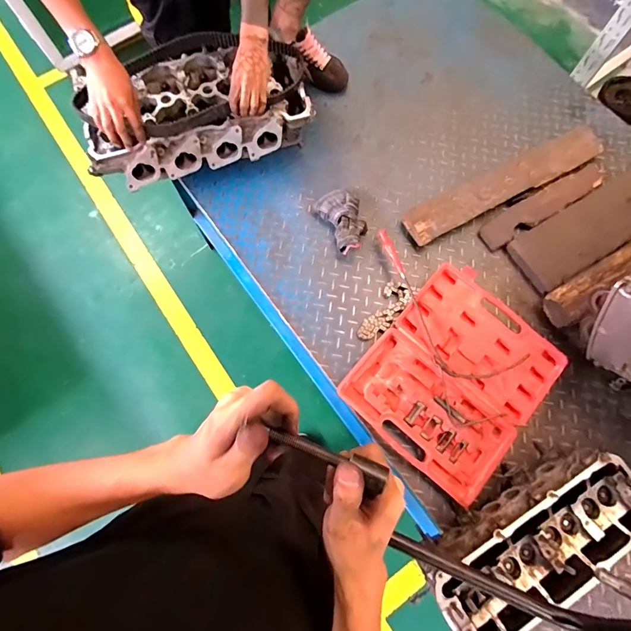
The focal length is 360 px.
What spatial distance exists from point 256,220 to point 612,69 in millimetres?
2095

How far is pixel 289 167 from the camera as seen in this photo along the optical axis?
967 mm

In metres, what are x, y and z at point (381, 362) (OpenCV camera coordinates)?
(0.145, 0.103, 0.798)

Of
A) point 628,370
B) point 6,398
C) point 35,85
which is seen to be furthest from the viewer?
point 35,85

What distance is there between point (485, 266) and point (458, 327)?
0.20 metres

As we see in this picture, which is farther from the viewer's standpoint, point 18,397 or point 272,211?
point 18,397

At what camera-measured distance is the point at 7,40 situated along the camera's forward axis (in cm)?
181.9

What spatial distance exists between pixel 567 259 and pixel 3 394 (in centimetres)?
210.7

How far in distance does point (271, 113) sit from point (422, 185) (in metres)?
0.41

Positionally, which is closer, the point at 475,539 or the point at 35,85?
the point at 475,539

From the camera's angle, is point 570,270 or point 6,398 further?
point 6,398

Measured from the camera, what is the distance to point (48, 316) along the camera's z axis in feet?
5.42

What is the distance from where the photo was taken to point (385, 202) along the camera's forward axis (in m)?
0.93

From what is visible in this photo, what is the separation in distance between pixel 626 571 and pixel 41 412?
1.93 meters

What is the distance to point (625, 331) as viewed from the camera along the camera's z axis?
0.67 m

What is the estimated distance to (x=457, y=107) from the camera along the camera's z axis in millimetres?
1015

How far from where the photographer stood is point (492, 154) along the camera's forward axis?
980 mm

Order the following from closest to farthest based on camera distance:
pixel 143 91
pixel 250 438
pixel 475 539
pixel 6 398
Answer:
1. pixel 250 438
2. pixel 475 539
3. pixel 143 91
4. pixel 6 398

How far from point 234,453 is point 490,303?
2.374 ft

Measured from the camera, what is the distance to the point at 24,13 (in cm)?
153.4

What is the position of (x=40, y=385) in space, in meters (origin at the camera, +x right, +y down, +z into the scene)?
(-1.184, 0.303, 1.566)

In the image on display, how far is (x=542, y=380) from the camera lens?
2.610 ft

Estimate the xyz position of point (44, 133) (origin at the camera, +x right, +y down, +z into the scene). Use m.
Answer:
(-1.356, -0.910, 1.826)
